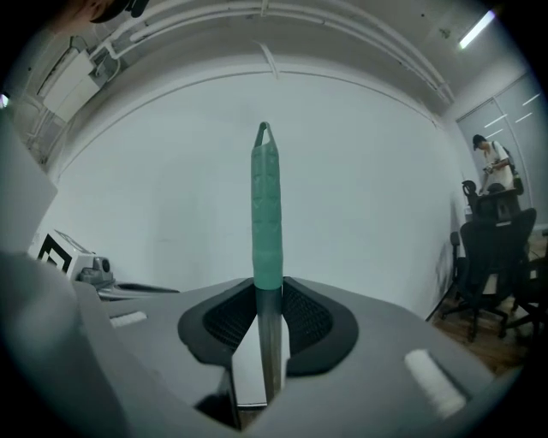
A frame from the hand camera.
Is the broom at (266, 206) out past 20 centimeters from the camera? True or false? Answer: False.
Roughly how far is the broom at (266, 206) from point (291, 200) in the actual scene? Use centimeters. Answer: 42.1 centimeters.
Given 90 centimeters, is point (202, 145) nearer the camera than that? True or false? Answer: True.
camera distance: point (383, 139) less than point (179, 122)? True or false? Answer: False.
